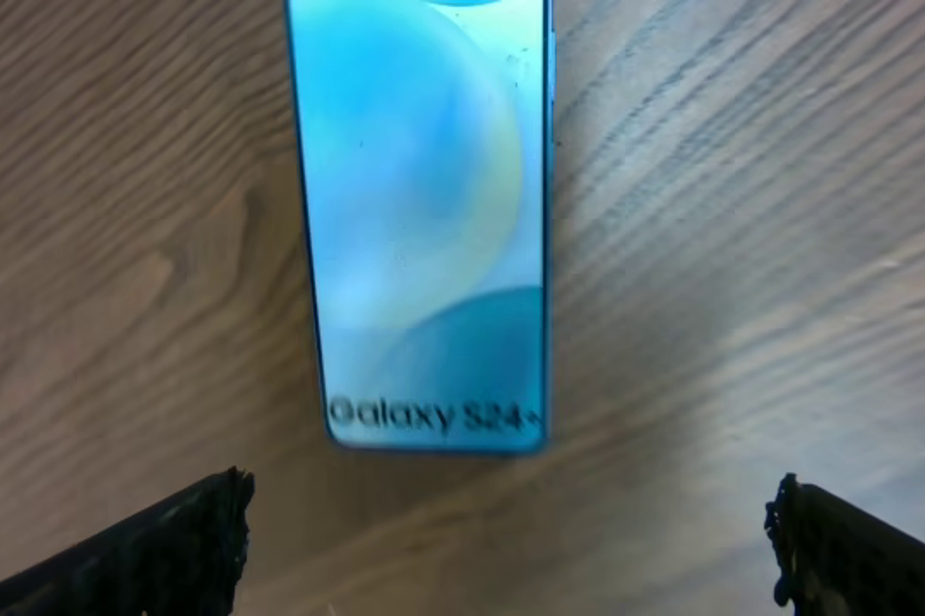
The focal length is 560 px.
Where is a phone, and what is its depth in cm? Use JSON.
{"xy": [423, 223], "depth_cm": 16.7}
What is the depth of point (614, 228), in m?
0.172
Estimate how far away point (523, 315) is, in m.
0.171
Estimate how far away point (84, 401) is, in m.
0.202
